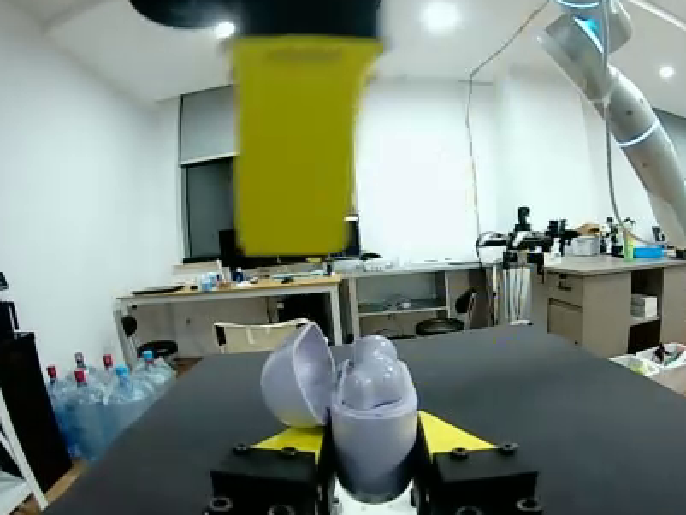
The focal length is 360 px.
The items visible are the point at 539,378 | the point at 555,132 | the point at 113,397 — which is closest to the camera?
the point at 539,378

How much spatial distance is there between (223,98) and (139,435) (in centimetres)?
314.3

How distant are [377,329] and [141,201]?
2.219 meters

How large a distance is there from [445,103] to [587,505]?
10.087 ft

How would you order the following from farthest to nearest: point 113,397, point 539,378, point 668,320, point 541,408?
1. point 668,320
2. point 113,397
3. point 539,378
4. point 541,408

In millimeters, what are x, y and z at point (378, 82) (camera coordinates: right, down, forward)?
(280, -1490, 2807)

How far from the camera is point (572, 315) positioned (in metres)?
1.623

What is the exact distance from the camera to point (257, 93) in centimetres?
5.5

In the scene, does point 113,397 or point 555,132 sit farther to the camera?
point 555,132

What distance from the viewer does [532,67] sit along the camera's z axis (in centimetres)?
251.3

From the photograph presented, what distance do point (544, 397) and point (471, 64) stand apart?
9.846 feet

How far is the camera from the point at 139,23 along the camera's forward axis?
5.400ft

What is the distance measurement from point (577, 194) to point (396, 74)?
1846 mm

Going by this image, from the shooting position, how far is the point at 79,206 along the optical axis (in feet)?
6.285

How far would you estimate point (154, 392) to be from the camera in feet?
4.822

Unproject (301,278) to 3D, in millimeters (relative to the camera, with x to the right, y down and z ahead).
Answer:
(-269, 133, 2349)

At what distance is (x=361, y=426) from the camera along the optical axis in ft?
0.258

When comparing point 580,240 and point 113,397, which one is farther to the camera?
point 580,240

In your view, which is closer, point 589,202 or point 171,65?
point 171,65

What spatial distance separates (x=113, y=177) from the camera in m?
2.308

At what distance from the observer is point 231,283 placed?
7.652ft

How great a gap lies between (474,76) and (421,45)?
69.1 centimetres

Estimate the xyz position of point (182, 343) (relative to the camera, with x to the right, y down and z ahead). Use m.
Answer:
(-1.373, 0.700, 2.781)
